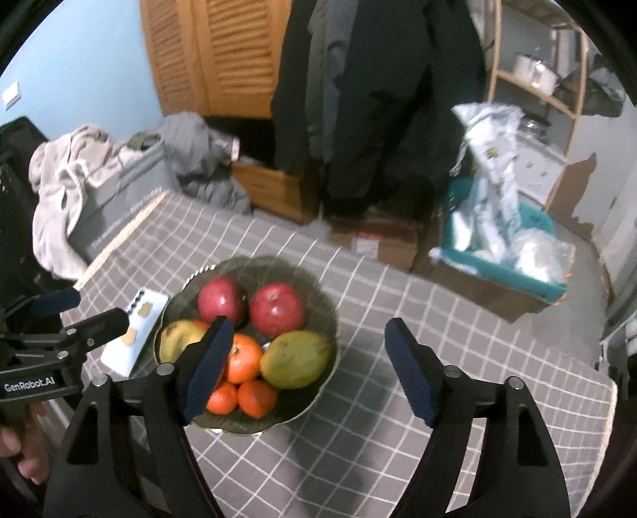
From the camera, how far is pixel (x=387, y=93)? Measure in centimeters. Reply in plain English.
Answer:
In this image, the depth of pixel (x=387, y=93) is roughly 36.4 centimeters.
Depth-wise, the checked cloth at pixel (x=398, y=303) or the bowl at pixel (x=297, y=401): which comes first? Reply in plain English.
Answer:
Checking the checked cloth at pixel (x=398, y=303) against the bowl at pixel (x=297, y=401), the one with less depth is the bowl.
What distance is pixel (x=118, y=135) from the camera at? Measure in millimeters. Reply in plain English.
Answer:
The range from the camera to pixel (x=118, y=135) is 735 millimeters.
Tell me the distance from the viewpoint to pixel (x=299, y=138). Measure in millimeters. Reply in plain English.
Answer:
Pixel (x=299, y=138) is at a depth of 559 millimeters.
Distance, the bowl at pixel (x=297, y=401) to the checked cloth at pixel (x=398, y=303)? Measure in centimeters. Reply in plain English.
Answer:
Measured in 3D, the distance from the bowl at pixel (x=297, y=401) to the checked cloth at pixel (x=398, y=303) is 18.2 centimeters.
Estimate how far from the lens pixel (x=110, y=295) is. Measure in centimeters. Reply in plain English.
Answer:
In this image, the depth of pixel (x=110, y=295) is roughly 35.7 centimeters.
